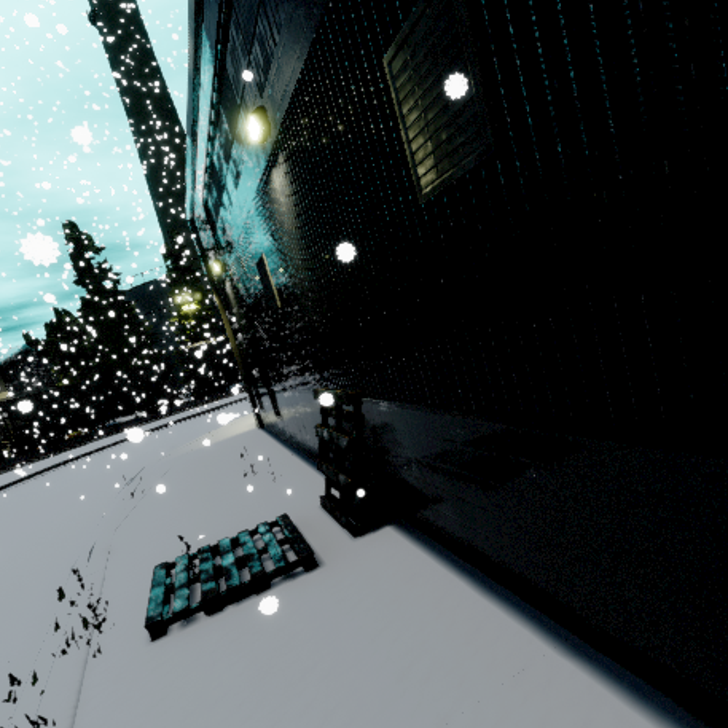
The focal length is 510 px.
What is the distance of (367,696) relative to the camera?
11.8 ft

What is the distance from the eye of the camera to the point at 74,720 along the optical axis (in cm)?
450

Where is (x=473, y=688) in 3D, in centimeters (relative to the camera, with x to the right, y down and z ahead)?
(79, 233, 333)

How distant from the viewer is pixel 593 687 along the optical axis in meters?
3.00

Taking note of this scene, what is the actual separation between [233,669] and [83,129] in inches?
184

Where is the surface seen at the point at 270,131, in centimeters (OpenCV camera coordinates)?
(-116, -294, 715)

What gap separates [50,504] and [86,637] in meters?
14.2

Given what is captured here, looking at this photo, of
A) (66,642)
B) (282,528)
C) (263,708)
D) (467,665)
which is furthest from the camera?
(282,528)

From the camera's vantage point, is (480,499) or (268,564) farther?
(268,564)

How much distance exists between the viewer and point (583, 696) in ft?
9.69

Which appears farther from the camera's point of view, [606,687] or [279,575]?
[279,575]

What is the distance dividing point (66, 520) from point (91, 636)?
9945mm

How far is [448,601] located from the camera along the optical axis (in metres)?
4.49

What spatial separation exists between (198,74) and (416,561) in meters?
9.46

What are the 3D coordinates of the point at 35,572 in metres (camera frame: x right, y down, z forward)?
(-6.48, 4.26, 10.49)

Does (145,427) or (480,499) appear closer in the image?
(480,499)

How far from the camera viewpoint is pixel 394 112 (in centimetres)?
398

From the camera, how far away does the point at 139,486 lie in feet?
49.2

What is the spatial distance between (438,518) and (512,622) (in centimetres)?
166

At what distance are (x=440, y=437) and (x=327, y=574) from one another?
237 cm

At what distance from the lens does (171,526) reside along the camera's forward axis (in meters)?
9.93

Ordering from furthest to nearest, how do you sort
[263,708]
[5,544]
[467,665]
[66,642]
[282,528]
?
[5,544], [282,528], [66,642], [263,708], [467,665]

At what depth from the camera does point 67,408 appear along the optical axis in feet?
137
